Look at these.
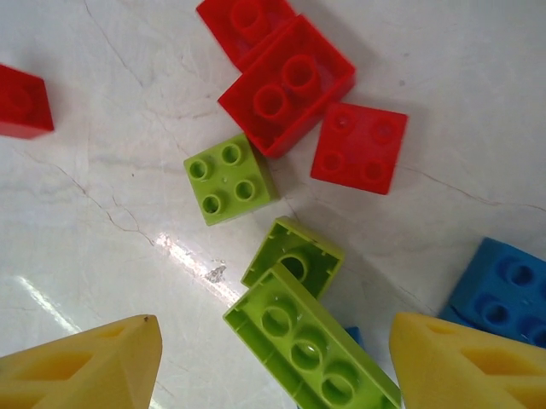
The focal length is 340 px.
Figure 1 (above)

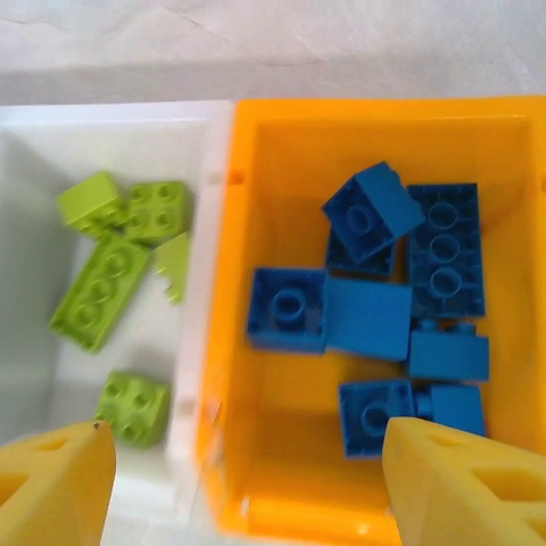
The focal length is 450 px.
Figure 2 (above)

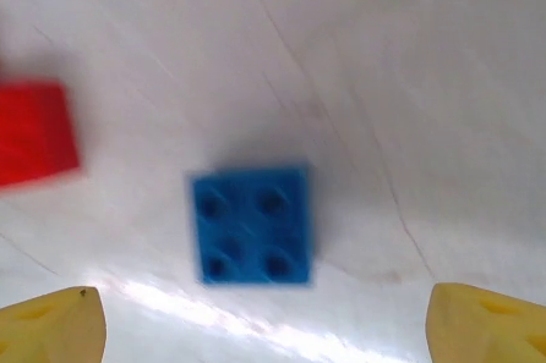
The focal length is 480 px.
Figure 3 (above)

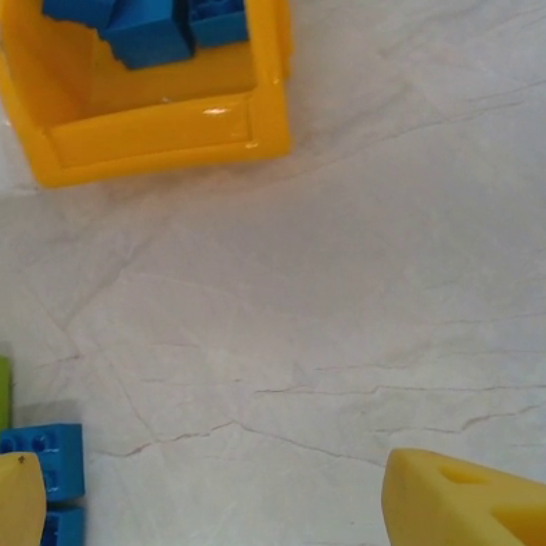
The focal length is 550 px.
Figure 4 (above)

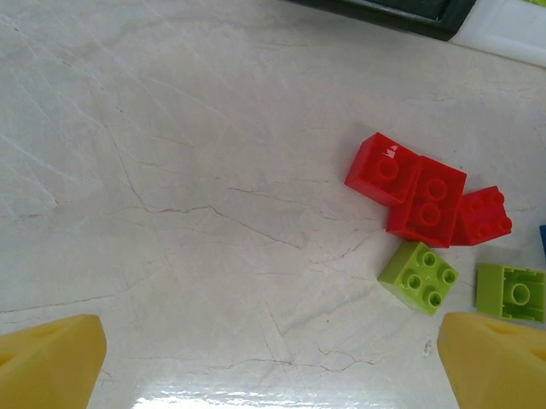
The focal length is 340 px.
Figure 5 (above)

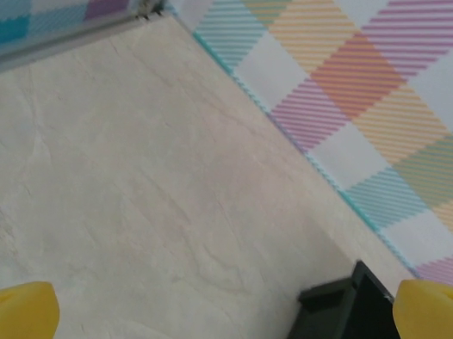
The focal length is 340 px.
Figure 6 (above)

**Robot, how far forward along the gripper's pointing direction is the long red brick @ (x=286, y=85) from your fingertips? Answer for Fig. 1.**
~74 mm

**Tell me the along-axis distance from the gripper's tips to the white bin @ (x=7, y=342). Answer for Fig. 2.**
~110 mm

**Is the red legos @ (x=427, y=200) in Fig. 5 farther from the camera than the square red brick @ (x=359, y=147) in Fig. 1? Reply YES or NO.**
YES

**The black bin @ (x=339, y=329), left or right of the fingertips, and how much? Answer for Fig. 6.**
102 mm right

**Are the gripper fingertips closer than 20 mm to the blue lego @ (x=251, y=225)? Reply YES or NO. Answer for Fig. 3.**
NO

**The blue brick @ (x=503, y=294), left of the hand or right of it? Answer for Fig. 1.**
right

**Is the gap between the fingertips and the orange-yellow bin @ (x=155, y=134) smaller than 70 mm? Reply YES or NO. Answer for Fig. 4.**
NO

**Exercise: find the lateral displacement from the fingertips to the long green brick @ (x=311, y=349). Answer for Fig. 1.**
15 mm right

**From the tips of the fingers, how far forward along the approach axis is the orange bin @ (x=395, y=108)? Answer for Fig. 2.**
~115 mm

